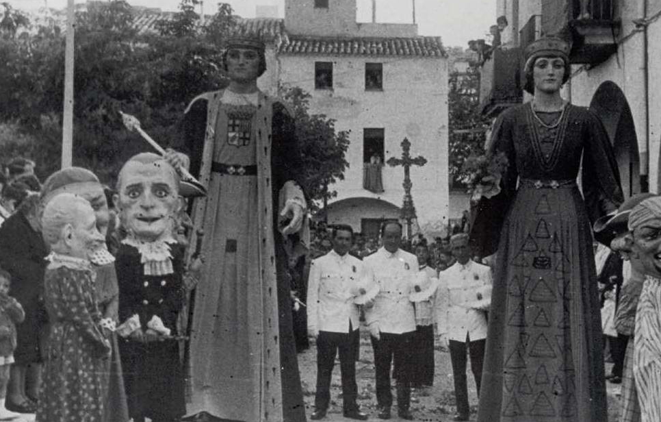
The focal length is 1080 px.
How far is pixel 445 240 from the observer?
69.4ft

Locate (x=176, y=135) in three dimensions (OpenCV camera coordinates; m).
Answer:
(-1.04, -0.50, 7.31)

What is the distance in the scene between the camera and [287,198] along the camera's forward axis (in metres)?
7.25

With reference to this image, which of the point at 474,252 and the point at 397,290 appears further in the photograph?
the point at 397,290

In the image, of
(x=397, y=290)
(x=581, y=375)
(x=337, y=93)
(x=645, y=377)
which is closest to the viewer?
(x=645, y=377)

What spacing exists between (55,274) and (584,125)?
3401mm

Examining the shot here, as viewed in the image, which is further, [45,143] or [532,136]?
[45,143]

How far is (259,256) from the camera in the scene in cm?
715

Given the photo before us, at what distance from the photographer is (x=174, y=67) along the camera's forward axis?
13.9 metres

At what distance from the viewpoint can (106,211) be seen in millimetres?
5659

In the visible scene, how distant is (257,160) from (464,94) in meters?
29.8

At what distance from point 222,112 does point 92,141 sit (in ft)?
19.7

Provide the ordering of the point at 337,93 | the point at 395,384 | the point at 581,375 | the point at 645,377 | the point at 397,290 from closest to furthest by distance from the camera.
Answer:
1. the point at 645,377
2. the point at 581,375
3. the point at 397,290
4. the point at 395,384
5. the point at 337,93

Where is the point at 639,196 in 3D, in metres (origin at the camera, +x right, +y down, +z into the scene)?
(1.68, -0.08, 5.84)

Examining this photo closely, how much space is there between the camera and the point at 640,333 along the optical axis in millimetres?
5158

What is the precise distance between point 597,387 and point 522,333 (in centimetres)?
54

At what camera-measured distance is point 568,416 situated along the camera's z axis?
6.43m

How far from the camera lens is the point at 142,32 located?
48.8 ft

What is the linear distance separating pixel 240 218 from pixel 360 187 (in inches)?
1005

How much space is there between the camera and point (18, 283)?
6.17 m

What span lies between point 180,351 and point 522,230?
2.20 metres

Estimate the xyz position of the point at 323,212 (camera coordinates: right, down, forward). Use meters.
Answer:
(-0.19, 0.04, 28.08)

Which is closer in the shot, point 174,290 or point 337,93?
point 174,290
